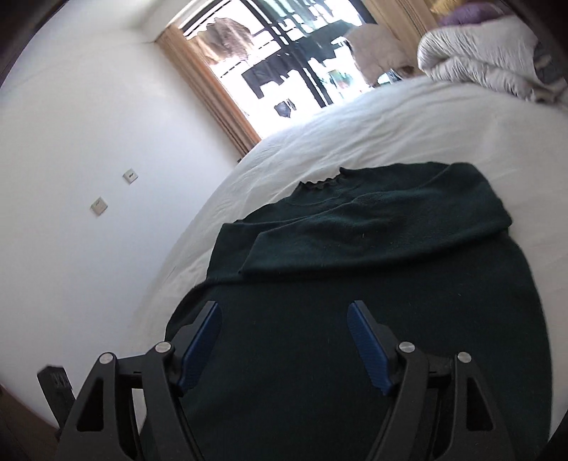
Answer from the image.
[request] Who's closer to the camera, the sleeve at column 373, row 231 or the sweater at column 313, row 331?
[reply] The sweater.
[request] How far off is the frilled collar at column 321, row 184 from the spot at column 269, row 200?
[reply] 0.110 meters.
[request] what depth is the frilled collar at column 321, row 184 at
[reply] 0.388 meters.
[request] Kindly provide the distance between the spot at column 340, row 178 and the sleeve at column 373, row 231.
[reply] 0.169 meters.
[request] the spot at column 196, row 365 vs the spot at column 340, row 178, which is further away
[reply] The spot at column 340, row 178.
